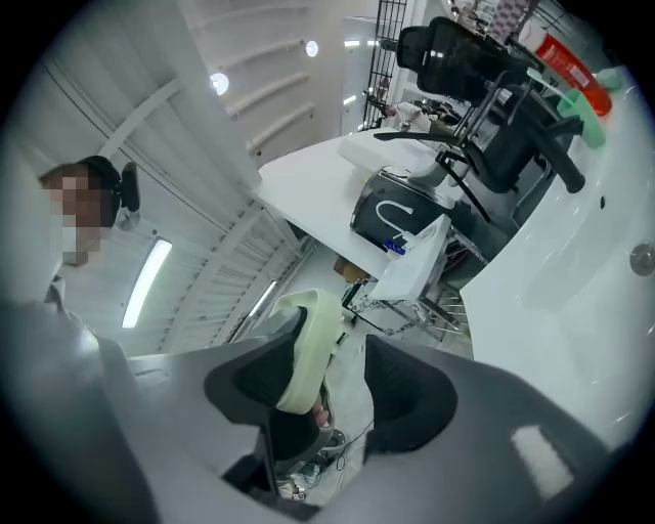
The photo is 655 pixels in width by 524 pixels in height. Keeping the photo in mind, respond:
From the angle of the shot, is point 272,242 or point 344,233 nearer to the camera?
point 344,233

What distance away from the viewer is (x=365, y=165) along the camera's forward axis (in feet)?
6.669

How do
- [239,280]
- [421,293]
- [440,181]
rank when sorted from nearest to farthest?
[421,293]
[440,181]
[239,280]

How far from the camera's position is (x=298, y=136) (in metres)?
5.408

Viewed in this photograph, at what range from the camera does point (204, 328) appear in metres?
2.719

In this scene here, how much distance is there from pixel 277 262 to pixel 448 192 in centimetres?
383.5

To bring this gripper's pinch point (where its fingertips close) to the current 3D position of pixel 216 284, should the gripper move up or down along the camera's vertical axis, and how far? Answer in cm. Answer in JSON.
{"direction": "down", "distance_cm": 41.9}

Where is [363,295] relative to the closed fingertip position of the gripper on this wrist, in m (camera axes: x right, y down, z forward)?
(0.403, 0.369, 1.631)

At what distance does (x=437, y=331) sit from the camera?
1230 mm

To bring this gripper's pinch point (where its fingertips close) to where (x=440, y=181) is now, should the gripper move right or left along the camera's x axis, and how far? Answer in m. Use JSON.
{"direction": "right", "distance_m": 0.902}

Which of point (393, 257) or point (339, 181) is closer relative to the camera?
point (393, 257)

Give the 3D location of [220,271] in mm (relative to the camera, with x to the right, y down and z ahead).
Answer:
(-1988, 232, 2460)

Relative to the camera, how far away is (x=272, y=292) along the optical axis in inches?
187.92

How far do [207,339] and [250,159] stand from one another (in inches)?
163.62

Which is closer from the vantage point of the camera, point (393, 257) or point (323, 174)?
point (393, 257)

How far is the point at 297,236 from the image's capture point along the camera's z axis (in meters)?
3.932

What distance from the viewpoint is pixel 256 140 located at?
421.5cm

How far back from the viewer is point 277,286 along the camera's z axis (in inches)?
190.20

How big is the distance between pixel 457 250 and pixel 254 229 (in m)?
2.923

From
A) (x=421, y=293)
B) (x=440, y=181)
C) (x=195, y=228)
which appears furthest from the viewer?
(x=195, y=228)

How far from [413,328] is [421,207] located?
4.394ft

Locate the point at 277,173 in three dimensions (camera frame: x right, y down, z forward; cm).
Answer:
(-105.7, -174.7, 282.0)

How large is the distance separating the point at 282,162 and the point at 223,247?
2.210m

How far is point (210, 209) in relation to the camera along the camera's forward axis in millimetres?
1633

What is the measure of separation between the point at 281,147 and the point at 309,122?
179.4 cm

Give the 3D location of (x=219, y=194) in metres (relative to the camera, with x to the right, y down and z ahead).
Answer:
(-1.402, -0.816, 1.633)

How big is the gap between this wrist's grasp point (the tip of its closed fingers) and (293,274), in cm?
497.0
